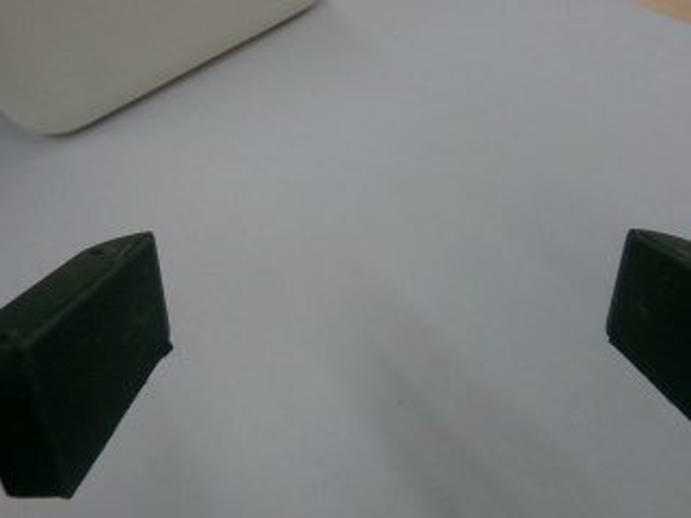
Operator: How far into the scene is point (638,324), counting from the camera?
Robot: 3.4 inches
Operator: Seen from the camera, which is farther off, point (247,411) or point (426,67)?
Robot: point (426,67)
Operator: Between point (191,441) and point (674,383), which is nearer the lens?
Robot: point (674,383)
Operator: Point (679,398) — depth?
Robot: 3.1 inches
